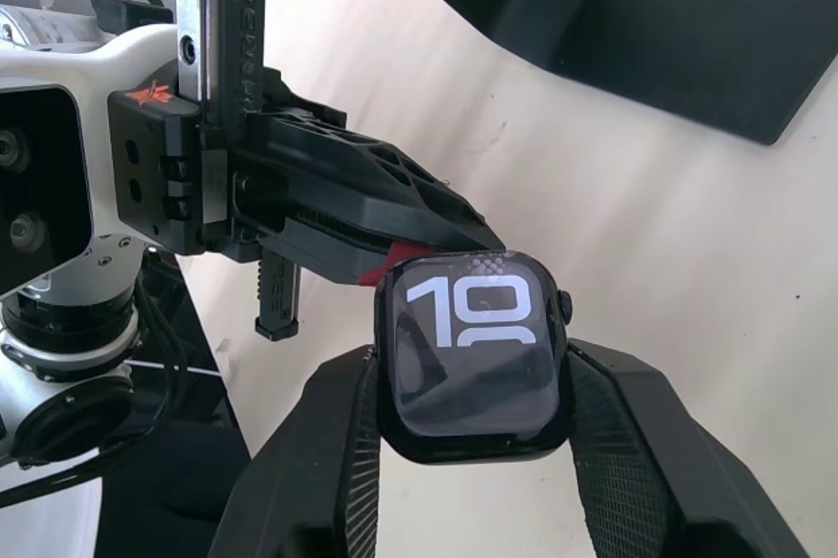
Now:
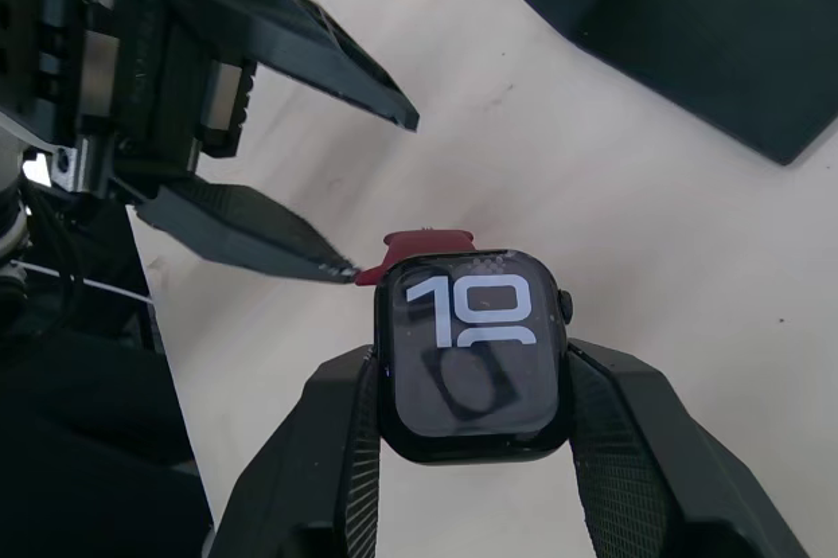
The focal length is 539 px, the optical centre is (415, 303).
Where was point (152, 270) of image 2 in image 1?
[220, 353]
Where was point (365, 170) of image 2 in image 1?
hidden
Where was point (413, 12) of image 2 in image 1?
[411, 77]
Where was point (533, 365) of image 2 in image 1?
moved
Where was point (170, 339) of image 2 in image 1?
[243, 415]
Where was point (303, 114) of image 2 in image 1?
hidden
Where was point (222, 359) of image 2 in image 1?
hidden
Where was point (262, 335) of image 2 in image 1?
hidden
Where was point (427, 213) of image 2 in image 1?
hidden
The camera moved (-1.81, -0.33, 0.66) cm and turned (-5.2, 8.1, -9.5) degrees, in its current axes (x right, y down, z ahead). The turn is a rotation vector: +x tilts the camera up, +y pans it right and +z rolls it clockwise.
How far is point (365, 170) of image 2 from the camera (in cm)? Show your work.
In image 1: hidden, so can't triangulate
Estimated depth ~ 24.5 cm
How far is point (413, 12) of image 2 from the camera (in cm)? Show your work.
In image 1: (411, 77)
Lens distortion: small
Corrected for the turn = (411, 77) rotated by (5.2, -8.1, 9.5) degrees = (376, 12)
Shift in x = 376 - 413 = -37 px
Pixels from centre = 376 - 415 = -39 px
Depth = (focal length * move right - pixels from centre * move ahead) / shift = (539 * (-1.81) - (-39) * 0.66) / (-37) = (-975.59 - (-25.74)) / (-37) = -949.85 / (-37) = 25.7 cm
